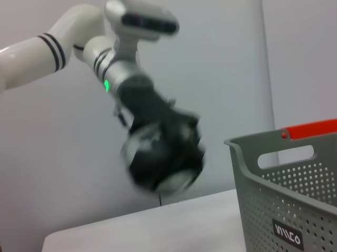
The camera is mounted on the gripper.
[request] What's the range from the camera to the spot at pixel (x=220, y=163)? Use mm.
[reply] ~921mm.
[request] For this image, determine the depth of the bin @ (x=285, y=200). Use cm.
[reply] ~36.5cm.
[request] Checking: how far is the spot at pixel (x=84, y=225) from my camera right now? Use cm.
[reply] ~76.9cm.
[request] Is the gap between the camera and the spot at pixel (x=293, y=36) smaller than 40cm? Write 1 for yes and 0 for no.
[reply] 0
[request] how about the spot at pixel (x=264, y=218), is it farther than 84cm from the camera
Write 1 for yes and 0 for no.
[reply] 0
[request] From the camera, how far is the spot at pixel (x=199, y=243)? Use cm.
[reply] ~59.7cm.
